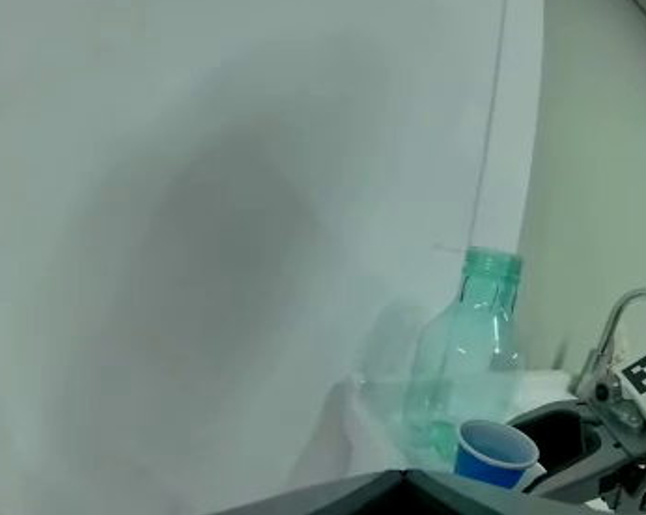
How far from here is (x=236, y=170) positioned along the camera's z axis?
0.355m

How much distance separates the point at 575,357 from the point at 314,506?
3.110 feet

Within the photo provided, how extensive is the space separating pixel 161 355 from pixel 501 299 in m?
0.418

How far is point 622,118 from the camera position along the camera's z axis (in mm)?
612

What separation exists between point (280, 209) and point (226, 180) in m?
0.074

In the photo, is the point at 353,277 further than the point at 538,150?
No

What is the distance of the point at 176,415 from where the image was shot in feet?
1.140

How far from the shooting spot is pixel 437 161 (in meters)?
0.380

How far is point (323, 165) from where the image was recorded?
1.200ft

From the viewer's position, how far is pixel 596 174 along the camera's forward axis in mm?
590

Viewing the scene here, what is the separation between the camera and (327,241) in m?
0.367

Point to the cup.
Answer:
(497,458)

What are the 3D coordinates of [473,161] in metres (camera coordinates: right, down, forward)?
(0.213, -0.154, 0.386)

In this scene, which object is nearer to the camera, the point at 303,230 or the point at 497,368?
the point at 497,368

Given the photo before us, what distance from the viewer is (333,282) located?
36.8cm

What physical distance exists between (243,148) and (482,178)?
0.330 metres

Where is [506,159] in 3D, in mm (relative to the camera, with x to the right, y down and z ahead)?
(277, -172, 391)
